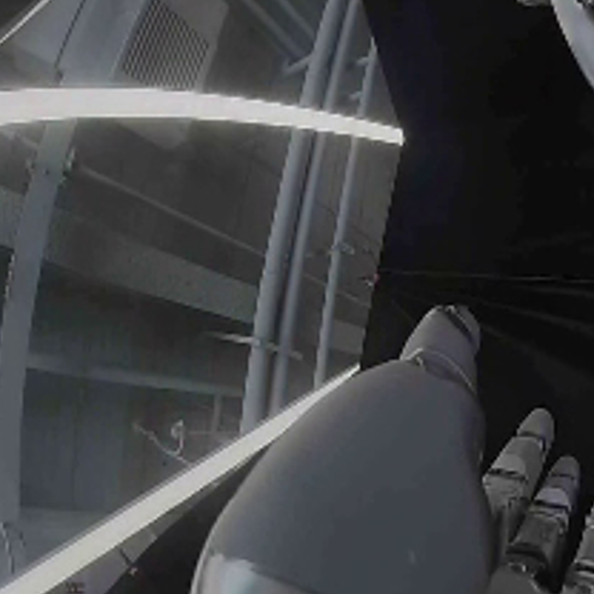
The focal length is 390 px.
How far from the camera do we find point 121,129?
7.101ft

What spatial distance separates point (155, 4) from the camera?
2.434 metres

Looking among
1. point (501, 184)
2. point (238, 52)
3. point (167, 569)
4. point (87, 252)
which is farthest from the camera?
point (238, 52)

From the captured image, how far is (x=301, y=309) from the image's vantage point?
92.39 inches

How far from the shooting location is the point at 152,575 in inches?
35.25

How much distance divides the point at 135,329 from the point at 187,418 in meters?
0.525

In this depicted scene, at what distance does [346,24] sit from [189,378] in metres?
1.989

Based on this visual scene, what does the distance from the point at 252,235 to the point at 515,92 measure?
1707mm

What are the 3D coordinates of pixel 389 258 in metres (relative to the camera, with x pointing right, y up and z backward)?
(0.356, 0.124, -1.493)

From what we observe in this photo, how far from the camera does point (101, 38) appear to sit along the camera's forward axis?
89.90 inches

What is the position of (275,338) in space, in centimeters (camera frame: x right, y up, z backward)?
(-12.5, -18.6, -226.5)

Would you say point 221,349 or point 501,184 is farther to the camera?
point 221,349

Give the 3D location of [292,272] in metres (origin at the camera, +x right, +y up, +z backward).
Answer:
(-0.026, 0.111, -2.260)

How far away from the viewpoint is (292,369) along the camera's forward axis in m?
2.276

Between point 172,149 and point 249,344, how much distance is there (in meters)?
1.034

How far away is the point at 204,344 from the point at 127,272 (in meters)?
0.575

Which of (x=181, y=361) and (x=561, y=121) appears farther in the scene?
(x=181, y=361)

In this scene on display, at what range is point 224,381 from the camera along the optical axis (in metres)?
2.442

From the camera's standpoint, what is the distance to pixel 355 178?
107.80 inches

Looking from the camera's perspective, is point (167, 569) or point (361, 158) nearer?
point (167, 569)

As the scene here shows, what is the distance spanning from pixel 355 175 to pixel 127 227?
1527 mm

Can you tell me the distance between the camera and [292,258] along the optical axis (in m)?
2.289

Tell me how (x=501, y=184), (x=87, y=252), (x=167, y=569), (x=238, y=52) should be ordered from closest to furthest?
(x=167, y=569), (x=501, y=184), (x=87, y=252), (x=238, y=52)
